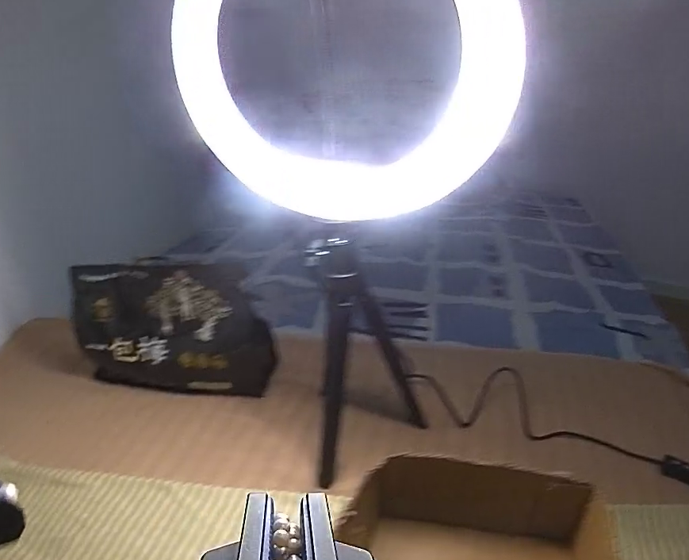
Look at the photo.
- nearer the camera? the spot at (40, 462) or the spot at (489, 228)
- the spot at (40, 462)
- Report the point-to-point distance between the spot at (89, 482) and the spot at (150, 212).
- 73.7 centimeters
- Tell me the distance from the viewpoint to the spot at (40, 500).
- 34.9 centimeters
